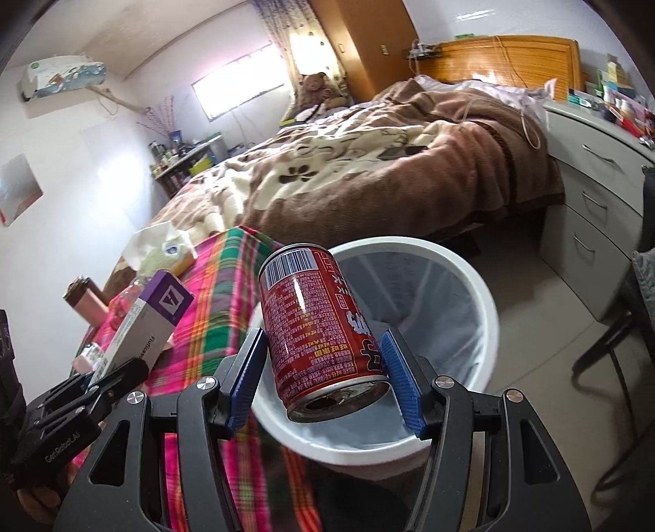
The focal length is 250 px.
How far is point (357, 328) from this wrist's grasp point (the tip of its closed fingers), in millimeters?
31

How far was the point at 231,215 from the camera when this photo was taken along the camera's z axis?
2.312 feet

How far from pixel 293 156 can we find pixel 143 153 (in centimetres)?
224.0

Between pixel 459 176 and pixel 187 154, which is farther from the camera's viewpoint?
pixel 187 154

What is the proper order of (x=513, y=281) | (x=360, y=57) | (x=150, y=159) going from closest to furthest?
1. (x=513, y=281)
2. (x=360, y=57)
3. (x=150, y=159)

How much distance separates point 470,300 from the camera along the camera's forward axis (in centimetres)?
20.6

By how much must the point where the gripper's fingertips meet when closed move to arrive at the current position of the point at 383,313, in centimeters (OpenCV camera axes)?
(9.1, 2.6, 23.1)

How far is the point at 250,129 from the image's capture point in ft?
7.665

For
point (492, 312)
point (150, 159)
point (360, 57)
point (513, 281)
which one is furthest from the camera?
point (150, 159)

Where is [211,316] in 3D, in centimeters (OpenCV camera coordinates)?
(-14.7, 5.9, 31.1)

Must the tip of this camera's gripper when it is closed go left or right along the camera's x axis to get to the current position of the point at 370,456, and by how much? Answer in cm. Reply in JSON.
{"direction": "right", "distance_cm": 3.2}

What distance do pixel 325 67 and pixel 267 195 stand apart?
2177 millimetres

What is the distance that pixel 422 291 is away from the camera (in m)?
0.291

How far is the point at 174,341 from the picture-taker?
30.3 cm

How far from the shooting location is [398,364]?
90mm

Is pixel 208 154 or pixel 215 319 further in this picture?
pixel 208 154

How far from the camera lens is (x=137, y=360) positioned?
135mm

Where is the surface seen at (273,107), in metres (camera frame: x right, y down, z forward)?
(-0.499, -1.737, 2.222)

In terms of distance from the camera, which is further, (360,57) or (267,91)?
(267,91)

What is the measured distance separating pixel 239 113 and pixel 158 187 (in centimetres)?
115.1

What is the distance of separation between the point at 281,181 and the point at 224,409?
2.542 feet

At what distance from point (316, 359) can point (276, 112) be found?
2.807 meters

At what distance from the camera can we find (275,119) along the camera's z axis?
2.307 metres

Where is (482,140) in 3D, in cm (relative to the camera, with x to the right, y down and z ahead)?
(42.9, -34.9, 50.2)

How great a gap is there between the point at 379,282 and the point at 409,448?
0.223m

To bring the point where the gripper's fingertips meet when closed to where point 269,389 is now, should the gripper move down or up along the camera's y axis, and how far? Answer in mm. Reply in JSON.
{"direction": "down", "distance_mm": 76}

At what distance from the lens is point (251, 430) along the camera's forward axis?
7.74 inches
